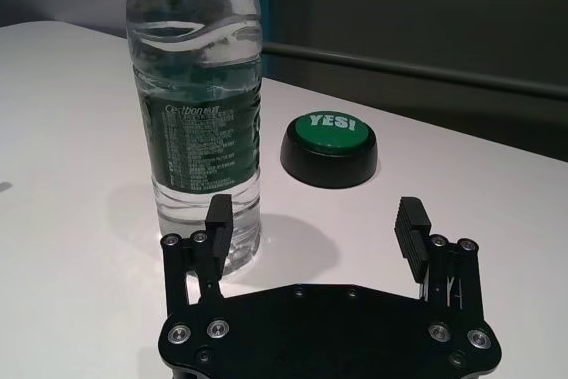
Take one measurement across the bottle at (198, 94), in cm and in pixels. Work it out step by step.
Actual size: about 6.1 cm
Edges: (138, 94), (259, 94)
Size in the image = 259 - 138 = 121 px
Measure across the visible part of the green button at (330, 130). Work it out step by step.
Actual size: about 6.3 cm
Edges: (295, 128), (368, 134)
Size in the image = sqrt((368 - 295)^2 + (134 - 128)^2) = 73 px
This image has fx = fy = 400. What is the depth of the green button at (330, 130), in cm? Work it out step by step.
Depth = focal length * actual size / size in the image = 400 * 6.3 / 73 = 34.5 cm
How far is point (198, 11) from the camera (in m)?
0.169
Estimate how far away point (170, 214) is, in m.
0.233
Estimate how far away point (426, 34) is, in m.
0.792
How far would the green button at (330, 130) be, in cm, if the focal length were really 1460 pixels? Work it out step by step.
Depth = focal length * actual size / size in the image = 1460 * 6.3 / 73 = 126.0 cm
